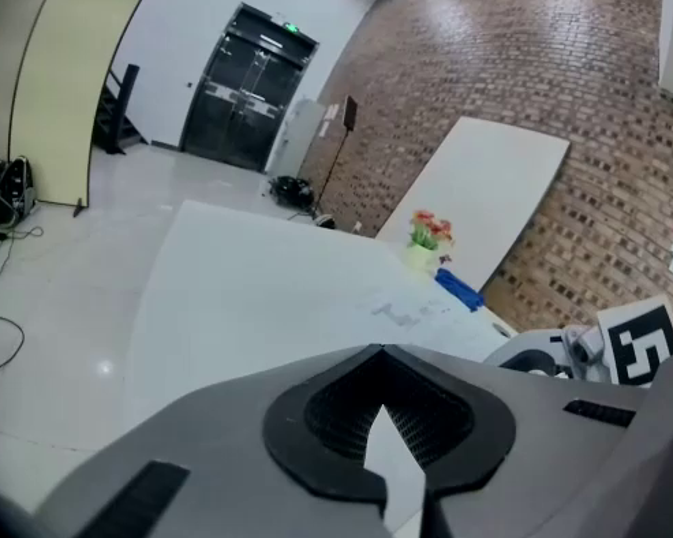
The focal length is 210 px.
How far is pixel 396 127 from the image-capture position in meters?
1.884

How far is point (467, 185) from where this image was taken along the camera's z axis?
1.102 m

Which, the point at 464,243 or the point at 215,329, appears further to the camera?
the point at 464,243

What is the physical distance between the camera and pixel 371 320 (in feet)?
1.129

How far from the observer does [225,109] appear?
3509 millimetres

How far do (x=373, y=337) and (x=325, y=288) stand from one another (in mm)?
123

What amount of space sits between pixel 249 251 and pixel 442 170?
1.452 m

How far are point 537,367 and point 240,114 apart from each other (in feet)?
17.830

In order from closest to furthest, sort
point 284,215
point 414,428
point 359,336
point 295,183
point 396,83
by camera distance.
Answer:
1. point 414,428
2. point 359,336
3. point 396,83
4. point 284,215
5. point 295,183

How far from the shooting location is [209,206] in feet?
1.488

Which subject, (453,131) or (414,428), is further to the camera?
(453,131)

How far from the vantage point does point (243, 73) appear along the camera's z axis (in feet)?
10.306

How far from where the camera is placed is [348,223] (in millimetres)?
2476

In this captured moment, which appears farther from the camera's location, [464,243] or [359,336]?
[464,243]

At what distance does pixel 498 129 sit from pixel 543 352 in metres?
1.633

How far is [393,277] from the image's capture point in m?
0.524

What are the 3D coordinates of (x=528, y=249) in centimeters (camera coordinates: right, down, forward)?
(115.9, -9.2, 91.9)

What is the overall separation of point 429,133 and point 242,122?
165.58 inches

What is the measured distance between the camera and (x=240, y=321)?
249 millimetres

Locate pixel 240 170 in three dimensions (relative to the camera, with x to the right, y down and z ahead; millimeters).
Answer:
(-2199, -2125, 4219)

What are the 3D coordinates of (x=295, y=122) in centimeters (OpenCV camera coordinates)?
(-90.0, -278.4, 344.7)

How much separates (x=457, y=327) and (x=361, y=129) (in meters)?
2.868

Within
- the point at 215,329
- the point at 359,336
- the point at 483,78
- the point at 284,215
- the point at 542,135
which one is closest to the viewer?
the point at 215,329
